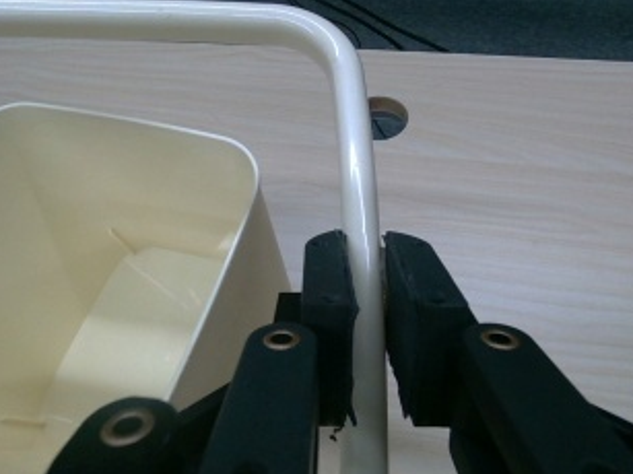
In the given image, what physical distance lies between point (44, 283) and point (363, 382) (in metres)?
0.261

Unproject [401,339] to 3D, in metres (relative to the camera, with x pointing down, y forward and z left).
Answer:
(0.019, 0.084, -0.016)

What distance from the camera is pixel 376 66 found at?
1.349 feet

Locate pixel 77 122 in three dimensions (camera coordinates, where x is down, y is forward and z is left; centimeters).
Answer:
(-5.6, 22.1, 11.7)

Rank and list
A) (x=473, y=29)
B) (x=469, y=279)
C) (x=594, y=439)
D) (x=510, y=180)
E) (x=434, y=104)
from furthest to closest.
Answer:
(x=473, y=29) > (x=434, y=104) > (x=510, y=180) > (x=469, y=279) > (x=594, y=439)

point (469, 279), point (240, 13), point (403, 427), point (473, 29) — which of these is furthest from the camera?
point (473, 29)

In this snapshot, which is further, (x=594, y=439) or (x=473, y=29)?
(x=473, y=29)

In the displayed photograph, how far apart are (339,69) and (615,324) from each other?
0.843ft

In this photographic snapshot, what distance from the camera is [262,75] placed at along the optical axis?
0.423m

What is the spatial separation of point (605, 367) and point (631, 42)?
1.378 m

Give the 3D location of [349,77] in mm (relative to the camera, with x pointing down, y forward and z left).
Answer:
(-43, 122, -9)

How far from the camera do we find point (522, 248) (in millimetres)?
307

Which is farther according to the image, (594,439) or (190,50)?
(190,50)

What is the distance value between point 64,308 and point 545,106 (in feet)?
1.293

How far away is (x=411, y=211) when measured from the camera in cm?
33.3

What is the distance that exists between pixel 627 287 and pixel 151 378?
1.035ft

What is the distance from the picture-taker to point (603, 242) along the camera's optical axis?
30.2cm

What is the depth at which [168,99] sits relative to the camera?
0.421 metres

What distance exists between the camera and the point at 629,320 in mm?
276

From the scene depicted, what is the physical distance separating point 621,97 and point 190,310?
37.9 cm

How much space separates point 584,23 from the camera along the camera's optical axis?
4.288 ft

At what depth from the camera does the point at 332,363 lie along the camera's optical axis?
0.254 feet

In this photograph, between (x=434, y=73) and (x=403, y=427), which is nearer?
(x=403, y=427)
